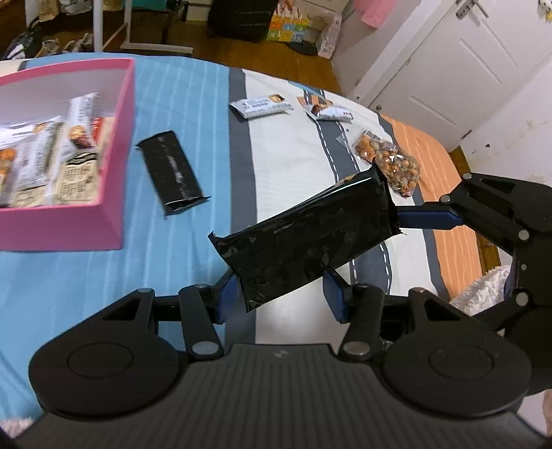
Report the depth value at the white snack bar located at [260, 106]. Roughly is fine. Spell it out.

Thirty-nine centimetres.

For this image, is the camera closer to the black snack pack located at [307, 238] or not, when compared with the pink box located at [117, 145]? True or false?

True.

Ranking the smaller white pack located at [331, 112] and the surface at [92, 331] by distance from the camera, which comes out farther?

The smaller white pack located at [331, 112].

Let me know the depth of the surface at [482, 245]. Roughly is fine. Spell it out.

One hundred thirty-two centimetres.

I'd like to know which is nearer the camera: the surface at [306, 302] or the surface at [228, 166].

The surface at [306, 302].

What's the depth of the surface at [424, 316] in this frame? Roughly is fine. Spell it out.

Seven centimetres.

